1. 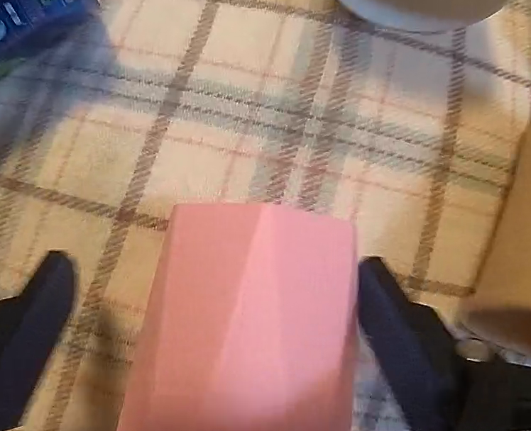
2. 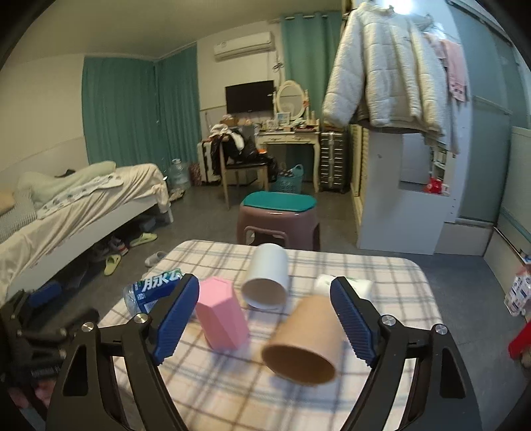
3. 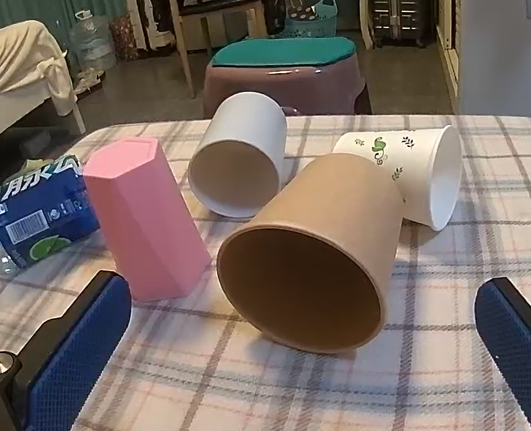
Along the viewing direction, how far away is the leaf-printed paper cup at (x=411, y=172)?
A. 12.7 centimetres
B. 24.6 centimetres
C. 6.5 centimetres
B.
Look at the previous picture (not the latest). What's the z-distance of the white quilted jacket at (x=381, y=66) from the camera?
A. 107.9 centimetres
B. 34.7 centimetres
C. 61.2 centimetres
C.
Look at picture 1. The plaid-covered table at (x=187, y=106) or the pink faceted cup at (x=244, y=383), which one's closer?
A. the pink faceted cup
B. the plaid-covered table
A.
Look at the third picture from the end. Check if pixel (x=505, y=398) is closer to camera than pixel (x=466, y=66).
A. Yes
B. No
A.
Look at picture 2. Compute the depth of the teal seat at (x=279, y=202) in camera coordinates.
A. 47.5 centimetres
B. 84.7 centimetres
B.
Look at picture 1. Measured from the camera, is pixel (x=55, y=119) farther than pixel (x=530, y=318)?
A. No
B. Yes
B.
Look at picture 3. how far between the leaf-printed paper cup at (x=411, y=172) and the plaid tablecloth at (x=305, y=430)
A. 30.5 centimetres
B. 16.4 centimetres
B.
